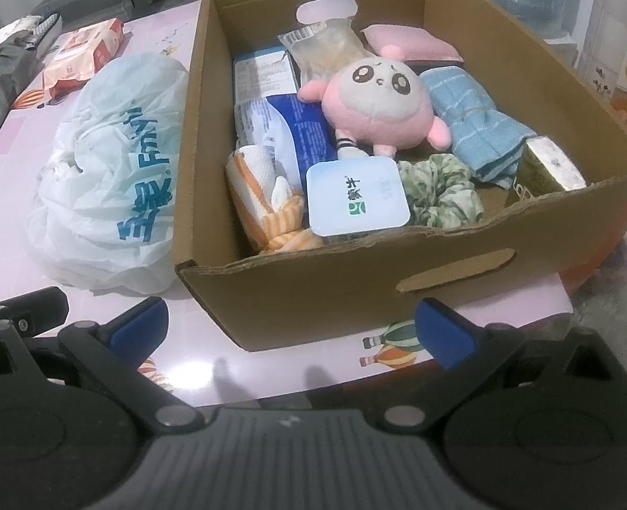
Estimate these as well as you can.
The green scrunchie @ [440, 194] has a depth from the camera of 280mm.
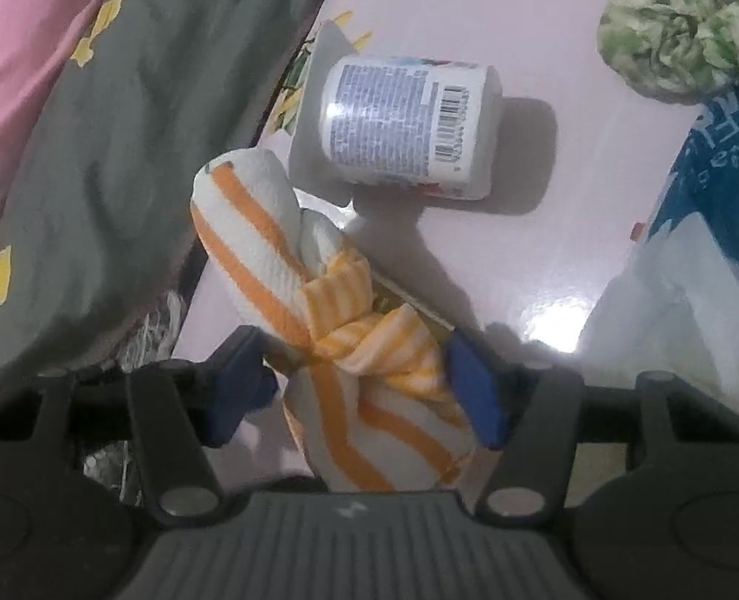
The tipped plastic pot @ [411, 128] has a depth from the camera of 170mm.
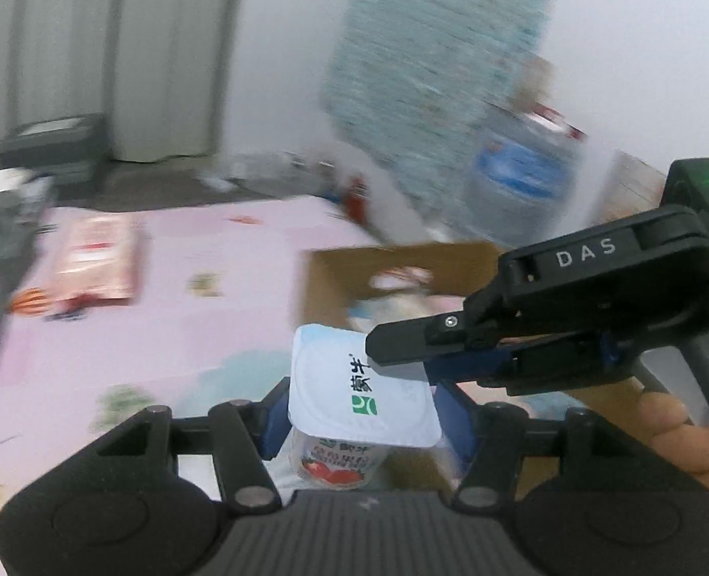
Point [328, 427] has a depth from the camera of 118mm.
